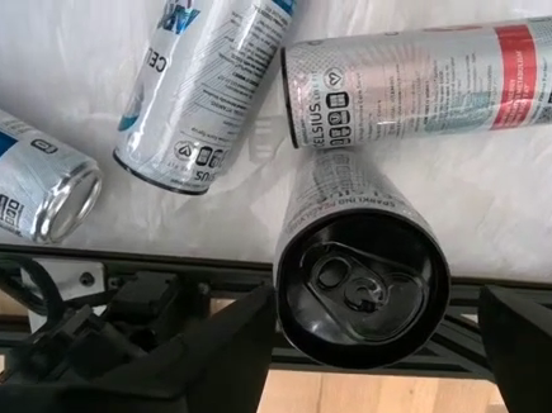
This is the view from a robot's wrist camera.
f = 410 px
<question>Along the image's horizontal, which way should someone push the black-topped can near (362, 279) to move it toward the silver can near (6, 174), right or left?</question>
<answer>left</answer>
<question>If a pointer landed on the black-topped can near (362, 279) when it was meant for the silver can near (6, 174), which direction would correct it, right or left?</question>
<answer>left</answer>
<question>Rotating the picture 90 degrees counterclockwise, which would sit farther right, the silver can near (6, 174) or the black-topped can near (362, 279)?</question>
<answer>the black-topped can</answer>
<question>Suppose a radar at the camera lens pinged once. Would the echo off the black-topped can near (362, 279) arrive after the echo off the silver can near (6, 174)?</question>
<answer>no</answer>
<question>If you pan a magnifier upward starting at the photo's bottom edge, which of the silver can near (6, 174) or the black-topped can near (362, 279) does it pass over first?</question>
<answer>the black-topped can</answer>
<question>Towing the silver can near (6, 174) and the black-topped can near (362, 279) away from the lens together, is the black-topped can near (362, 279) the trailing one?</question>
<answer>yes</answer>
